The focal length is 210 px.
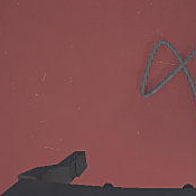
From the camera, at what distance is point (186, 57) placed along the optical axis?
188 millimetres

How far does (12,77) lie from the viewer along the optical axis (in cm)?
25.5

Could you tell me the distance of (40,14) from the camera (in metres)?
0.237

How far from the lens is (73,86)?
22.8 cm

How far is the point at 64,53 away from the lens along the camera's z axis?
0.229 metres

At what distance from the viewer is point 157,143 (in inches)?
8.03

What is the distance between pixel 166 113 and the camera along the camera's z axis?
199 millimetres

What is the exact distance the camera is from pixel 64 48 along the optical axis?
0.751ft

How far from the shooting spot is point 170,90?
19.6 centimetres
